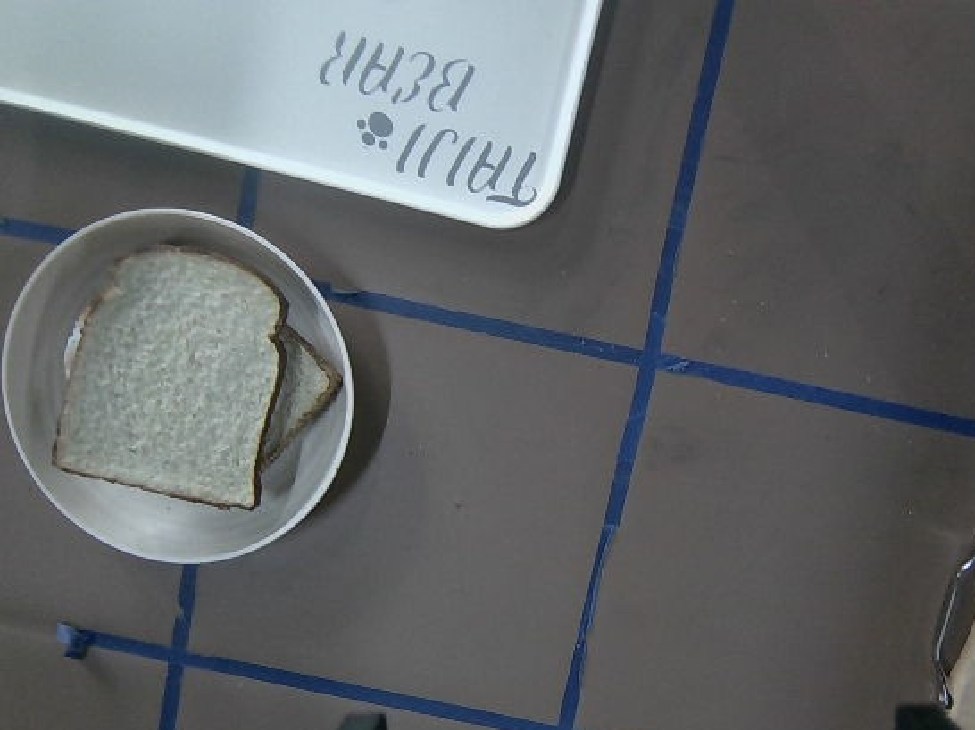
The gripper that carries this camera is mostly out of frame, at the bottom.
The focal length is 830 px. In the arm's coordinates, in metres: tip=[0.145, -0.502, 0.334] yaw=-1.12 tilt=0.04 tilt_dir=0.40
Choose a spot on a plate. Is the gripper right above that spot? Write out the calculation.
Plate: pixel (149, 525)
Going straight down, the gripper lands at: (596, 485)
Offset right in the picture ≈ -0.266 m
Offset up in the picture ≈ -0.018 m
Picture right, in the arm's axes = (cos(yaw), sin(yaw)) = (cos(-1.12), sin(-1.12)) = (0.436, -0.900)
Picture up, in the arm's axes = (-sin(yaw), cos(yaw)) = (0.900, 0.436)
Move = offset right * picture right + offset up * picture up = -0.266 * (0.436, -0.900) + (-0.018) * (0.900, 0.436) = (-0.132, 0.232) m
Target = tip + move = (0.145, -0.502) + (-0.132, 0.232) = (0.013, -0.270) m
Distance to move = sqrt((-0.132)^2 + 0.232^2) = 0.267 m
Lined up (within 0.02 m)? 0.267 >= 0.02, so no
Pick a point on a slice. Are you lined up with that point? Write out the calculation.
Slice: pixel (175, 366)
Going straight down, the gripper lands at: (596, 485)
Offset right in the picture ≈ -0.227 m
Offset up in the picture ≈ 0.075 m
Picture right, in the arm's axes = (cos(yaw), sin(yaw)) = (cos(-1.12), sin(-1.12)) = (0.436, -0.900)
Picture up, in the arm's axes = (-sin(yaw), cos(yaw)) = (0.900, 0.436)
Move = offset right * picture right + offset up * picture up = -0.227 * (0.436, -0.900) + 0.075 * (0.900, 0.436) = (-0.031, 0.237) m
Target = tip + move = (0.145, -0.502) + (-0.031, 0.237) = (0.114, -0.265) m
Distance to move = sqrt((-0.031)^2 + 0.237^2) = 0.239 m
Lined up (within 0.02 m)? 0.239 >= 0.02, so no
